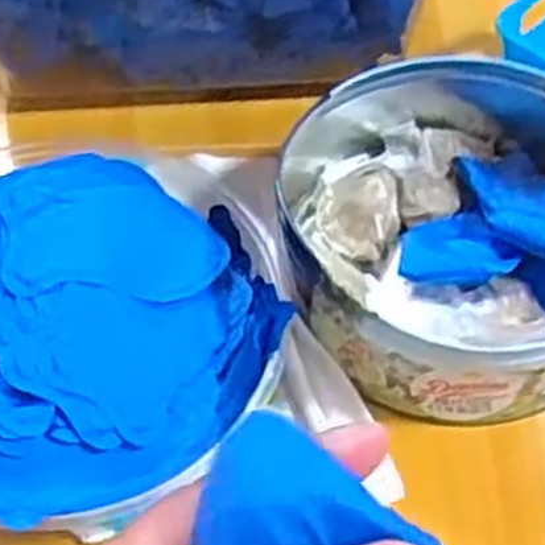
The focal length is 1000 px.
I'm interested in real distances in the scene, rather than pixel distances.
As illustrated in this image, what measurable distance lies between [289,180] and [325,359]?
0.124 metres

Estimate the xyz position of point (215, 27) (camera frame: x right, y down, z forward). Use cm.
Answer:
(-3.3, -14.3, 59.7)

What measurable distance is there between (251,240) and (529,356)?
15.9 centimetres

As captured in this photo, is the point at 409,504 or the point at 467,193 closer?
the point at 409,504

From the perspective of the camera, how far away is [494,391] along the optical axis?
0.480 m

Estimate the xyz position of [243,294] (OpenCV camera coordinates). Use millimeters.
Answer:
(-16, 12, 538)

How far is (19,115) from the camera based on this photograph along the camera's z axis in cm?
63.9

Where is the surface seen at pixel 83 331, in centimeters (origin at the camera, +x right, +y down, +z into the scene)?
(-9.1, 2.9, 48.1)

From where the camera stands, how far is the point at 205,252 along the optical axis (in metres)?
0.535

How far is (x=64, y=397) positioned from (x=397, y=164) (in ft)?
0.775

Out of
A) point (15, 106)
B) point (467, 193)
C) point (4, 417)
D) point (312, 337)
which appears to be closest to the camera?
point (4, 417)

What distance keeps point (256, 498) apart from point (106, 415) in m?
0.245

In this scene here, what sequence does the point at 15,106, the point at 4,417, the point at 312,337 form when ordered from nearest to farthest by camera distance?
1. the point at 4,417
2. the point at 312,337
3. the point at 15,106

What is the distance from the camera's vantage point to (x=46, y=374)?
0.465 metres

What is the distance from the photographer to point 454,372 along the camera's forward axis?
1.545 ft

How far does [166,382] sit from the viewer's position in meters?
0.492

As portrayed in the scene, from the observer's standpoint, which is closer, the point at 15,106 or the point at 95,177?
the point at 95,177

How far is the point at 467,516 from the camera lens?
1.590 ft

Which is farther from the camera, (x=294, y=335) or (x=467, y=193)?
(x=467, y=193)

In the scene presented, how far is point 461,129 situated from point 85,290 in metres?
0.255

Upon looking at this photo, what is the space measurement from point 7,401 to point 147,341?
76mm

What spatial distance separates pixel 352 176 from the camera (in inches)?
22.66

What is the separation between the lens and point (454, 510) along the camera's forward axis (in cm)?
48.7
